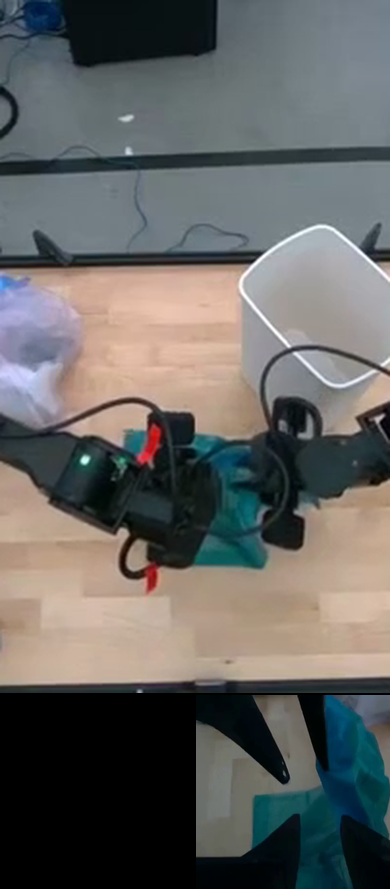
Query: State the up/down offset of the bag near x=338, y=744 from the gripper's pointing line in the gripper frame.
Result: Seen from the wrist camera, the bag near x=338, y=744 sits off the gripper axis vertically, at 1.7 in up.
Query: Estimate depth: the bag near x=338, y=744.
Result: The bag near x=338, y=744 sits 4.9 in from the camera.
Query: how far is the bag near x=338, y=744 off the gripper centerline, left or right?
Result: Centering the tool tip on the bag near x=338, y=744 calls for a sideways translation of 0.5 in to the right.
